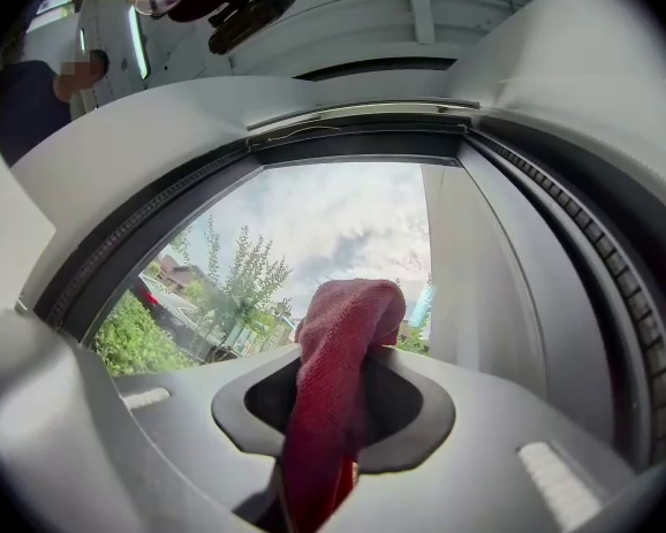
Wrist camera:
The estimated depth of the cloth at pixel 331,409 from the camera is 0.06 metres.
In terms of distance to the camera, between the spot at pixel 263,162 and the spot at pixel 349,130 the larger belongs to the spot at pixel 263,162.
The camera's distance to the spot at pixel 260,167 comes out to 0.58 metres.
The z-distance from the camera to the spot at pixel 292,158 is 0.52 metres.
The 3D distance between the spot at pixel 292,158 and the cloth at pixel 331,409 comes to 0.64 metres.
